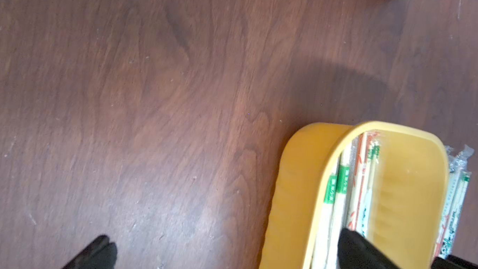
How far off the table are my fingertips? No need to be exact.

roughly 10 centimeters

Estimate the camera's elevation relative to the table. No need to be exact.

roughly 18 centimeters

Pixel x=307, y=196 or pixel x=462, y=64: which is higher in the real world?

pixel x=307, y=196

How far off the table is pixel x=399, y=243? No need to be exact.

roughly 3 centimeters

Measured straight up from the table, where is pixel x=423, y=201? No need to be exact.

roughly 4 centimeters

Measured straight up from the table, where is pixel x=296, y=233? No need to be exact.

roughly 4 centimeters

